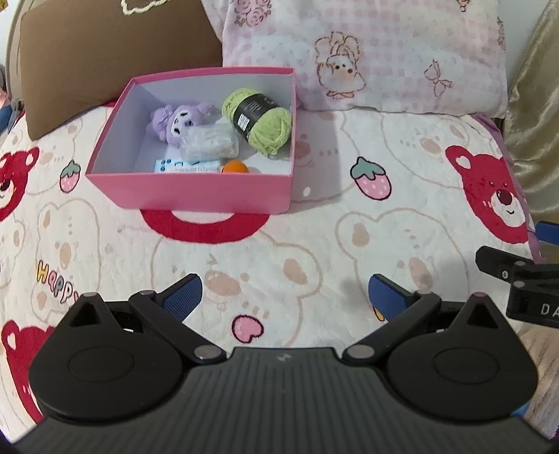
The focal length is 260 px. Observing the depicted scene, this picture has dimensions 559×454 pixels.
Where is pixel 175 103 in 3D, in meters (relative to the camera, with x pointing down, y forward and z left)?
(-0.208, 0.423, 0.198)

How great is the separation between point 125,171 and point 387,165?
44.8 cm

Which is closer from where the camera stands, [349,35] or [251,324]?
[251,324]

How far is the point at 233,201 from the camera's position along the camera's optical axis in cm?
34.3

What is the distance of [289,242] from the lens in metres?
0.36

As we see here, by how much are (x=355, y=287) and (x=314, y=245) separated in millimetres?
82

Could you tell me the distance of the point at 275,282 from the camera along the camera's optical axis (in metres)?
0.34

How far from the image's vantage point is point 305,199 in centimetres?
39.1

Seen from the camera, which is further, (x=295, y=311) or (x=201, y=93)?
(x=201, y=93)

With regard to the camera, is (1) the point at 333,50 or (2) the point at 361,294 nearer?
(2) the point at 361,294

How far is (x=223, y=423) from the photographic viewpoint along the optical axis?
3.7cm

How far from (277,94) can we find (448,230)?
36.6 centimetres

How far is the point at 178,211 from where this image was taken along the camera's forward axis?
0.38 metres

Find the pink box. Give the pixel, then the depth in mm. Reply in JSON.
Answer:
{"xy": [195, 195], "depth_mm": 330}

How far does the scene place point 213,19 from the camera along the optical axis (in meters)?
0.37

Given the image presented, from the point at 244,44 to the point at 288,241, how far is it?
1.139ft

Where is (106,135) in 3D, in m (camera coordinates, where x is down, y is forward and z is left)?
(-0.122, 0.317, 0.267)

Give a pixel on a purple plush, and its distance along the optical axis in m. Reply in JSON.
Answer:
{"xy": [176, 122], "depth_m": 0.400}

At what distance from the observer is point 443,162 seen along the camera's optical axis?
421 mm
